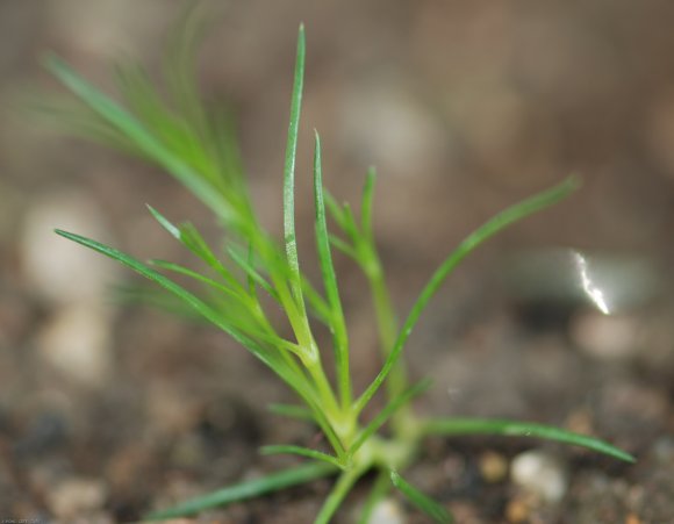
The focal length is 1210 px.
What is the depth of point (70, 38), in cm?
10.8
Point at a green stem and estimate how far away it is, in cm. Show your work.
Location: (388, 339)
Opposite edges: (370, 239), (404, 432)
Span in pixels = sqrt((404 - 370)**2 + (432 - 239)**2) = 196 px
Real span ~ 1.3 cm
Distance from the camera = focal length * real span / span in pixels = 1210 * 1.3 / 196 = 8.0 cm
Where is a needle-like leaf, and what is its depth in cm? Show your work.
Location: (456, 260)
Opposite edges: (356, 402), (569, 177)
Span in pixels = sqrt((569 - 356)**2 + (402 - 177)**2) = 310 px
Real span ~ 1.9 cm
Distance from the camera = focal length * real span / span in pixels = 1210 * 1.9 / 310 = 7.4 cm
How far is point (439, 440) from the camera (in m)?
0.081
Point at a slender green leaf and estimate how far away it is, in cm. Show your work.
Location: (291, 170)
Opposite edges: (300, 26), (300, 309)
Span in pixels = 309 - 26 = 283 px
Real span ~ 1.6 cm
Distance from the camera = focal length * real span / span in pixels = 1210 * 1.6 / 283 = 6.8 cm
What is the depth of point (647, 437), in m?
0.077
